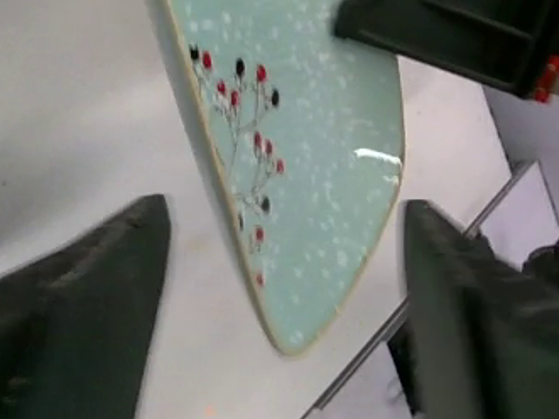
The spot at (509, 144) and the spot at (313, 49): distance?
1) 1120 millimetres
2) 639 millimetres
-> 2) 639 millimetres
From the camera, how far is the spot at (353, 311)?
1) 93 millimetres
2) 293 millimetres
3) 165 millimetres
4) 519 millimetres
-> 4) 519 millimetres
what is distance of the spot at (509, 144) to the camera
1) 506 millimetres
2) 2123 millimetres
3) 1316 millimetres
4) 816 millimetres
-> 4) 816 millimetres
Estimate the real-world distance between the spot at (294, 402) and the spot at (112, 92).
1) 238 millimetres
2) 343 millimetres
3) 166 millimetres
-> 1) 238 millimetres
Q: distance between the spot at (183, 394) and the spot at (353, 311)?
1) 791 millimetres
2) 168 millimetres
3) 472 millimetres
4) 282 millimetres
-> 2) 168 millimetres
